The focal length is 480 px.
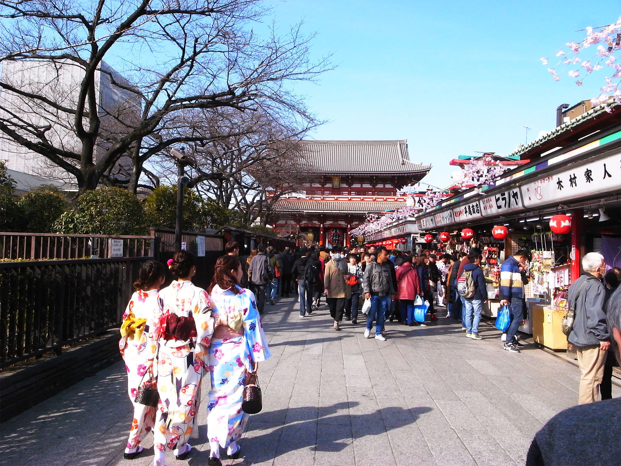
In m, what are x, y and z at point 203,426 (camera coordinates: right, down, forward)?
(-0.91, 1.65, 4.09)

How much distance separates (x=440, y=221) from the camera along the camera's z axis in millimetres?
13898

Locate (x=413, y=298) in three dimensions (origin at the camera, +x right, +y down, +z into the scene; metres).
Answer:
(2.05, 1.30, 9.56)

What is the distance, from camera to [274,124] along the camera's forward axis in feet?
48.7

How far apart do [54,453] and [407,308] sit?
768cm

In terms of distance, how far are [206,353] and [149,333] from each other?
0.44 meters

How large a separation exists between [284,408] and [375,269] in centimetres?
395

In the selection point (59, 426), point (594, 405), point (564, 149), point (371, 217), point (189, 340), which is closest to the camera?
point (594, 405)

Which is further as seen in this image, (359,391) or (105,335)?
(105,335)

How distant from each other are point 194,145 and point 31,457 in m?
17.1

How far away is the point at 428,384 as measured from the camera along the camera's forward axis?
17.9ft

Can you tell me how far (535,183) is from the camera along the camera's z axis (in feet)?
24.3

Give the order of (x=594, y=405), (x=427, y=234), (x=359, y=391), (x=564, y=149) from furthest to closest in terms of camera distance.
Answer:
(x=427, y=234) > (x=564, y=149) > (x=359, y=391) > (x=594, y=405)

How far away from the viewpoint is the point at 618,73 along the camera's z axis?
4.26 metres

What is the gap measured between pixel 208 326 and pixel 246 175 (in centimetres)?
1938

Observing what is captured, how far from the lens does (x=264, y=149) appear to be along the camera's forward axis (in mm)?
17109

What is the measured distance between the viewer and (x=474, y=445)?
370cm

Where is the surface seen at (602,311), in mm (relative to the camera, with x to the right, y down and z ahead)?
(2436, 651, 4004)

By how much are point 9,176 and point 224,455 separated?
8648 millimetres

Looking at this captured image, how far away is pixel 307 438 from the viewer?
150 inches

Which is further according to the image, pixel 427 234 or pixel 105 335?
pixel 427 234

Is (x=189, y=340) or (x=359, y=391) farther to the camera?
(x=359, y=391)

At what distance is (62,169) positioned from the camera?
22.3m
